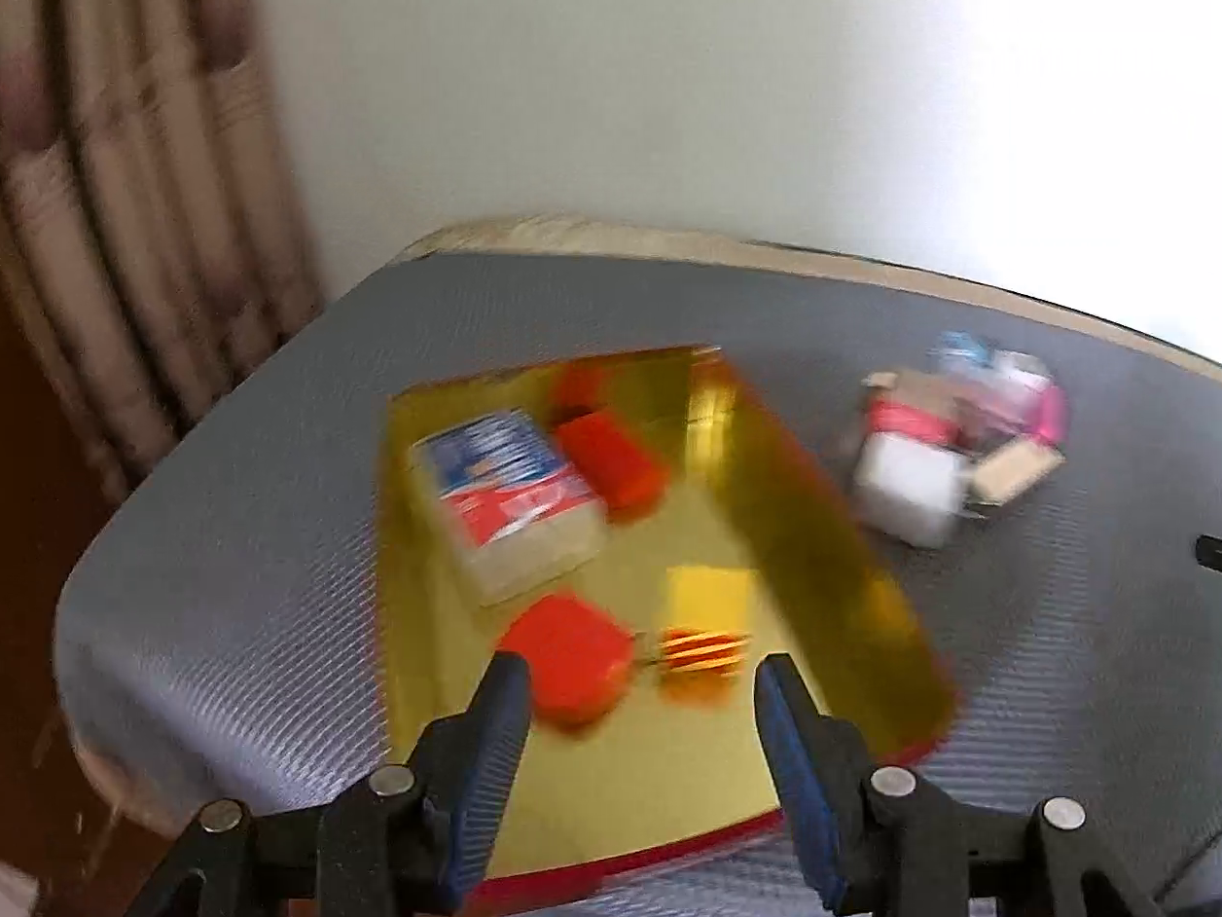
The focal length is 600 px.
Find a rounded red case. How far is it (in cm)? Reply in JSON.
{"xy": [574, 657], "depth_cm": 21.2}
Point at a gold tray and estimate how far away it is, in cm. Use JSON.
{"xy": [837, 516], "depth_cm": 22.3}
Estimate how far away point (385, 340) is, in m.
0.43
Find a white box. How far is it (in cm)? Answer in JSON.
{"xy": [910, 482], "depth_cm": 26.8}
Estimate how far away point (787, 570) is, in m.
0.25
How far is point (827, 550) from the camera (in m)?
0.23
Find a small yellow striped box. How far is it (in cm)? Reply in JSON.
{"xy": [705, 623], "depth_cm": 20.8}
